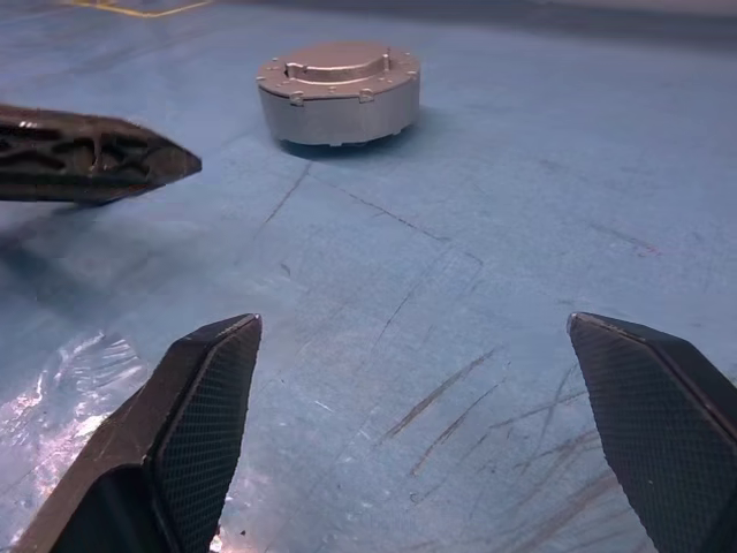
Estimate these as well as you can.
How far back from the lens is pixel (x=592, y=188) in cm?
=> 22.2
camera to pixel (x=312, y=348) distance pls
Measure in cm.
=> 16.2
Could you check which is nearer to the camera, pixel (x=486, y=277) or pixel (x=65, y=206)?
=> pixel (x=486, y=277)
